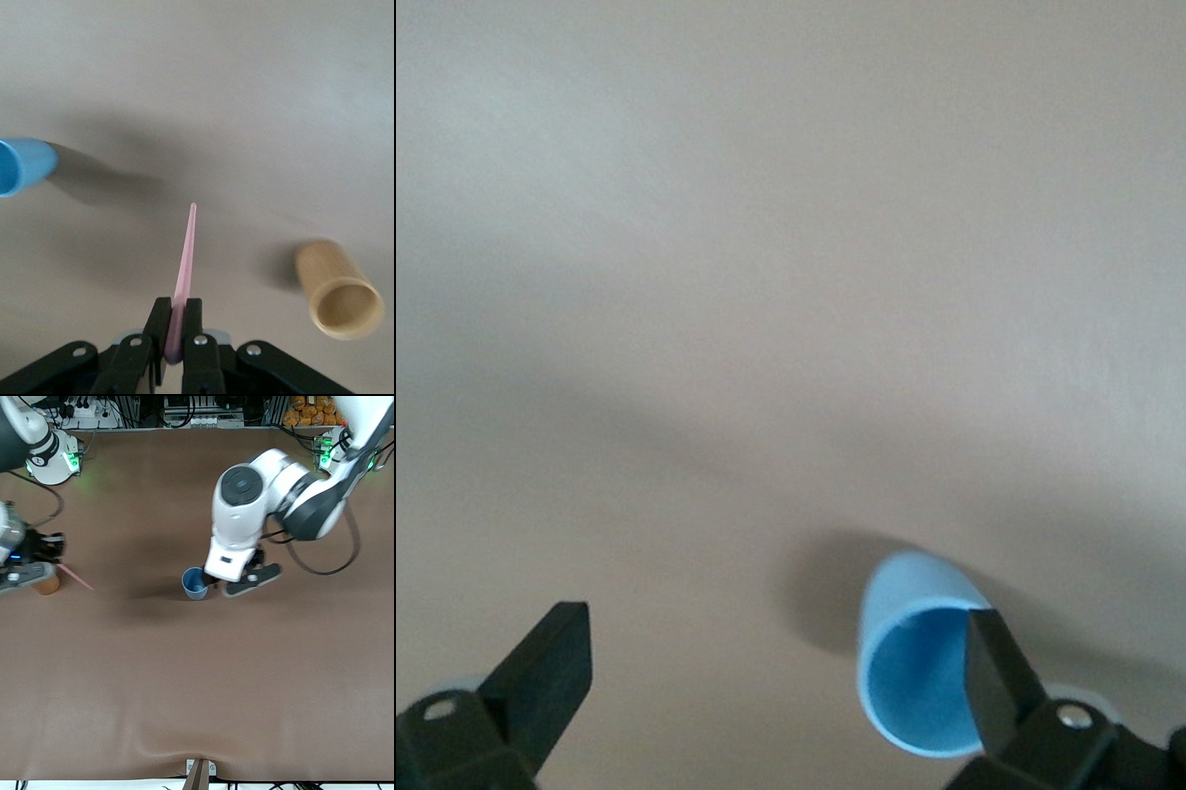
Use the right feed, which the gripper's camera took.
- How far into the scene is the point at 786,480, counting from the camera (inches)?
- 15 in or so.
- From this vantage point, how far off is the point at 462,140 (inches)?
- I'd estimate 15 in.
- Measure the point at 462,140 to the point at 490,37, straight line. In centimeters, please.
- roughly 6 cm
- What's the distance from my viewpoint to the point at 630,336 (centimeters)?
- Looks like 39 cm.
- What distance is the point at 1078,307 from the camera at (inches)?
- Around 15 in.
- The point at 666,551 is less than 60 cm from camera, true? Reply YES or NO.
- YES
